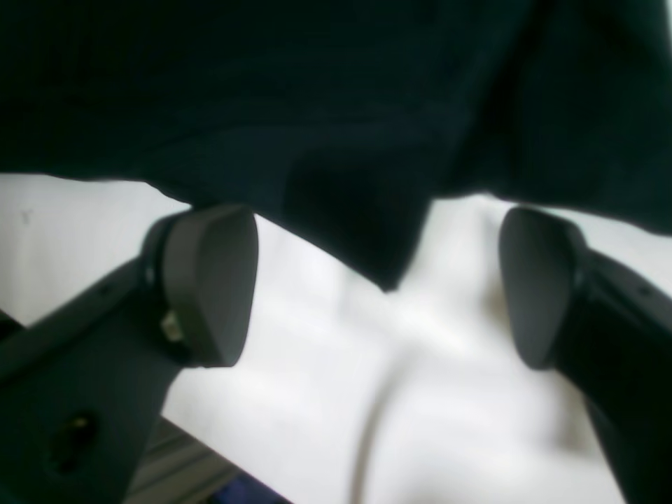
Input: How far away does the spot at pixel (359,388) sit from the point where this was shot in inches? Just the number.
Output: 7.6
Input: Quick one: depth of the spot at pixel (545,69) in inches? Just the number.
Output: 5.9
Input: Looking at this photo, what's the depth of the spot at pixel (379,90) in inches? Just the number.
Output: 7.2
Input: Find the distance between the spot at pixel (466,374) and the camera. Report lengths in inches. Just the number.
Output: 6.5
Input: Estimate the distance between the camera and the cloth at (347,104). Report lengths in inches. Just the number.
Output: 7.6
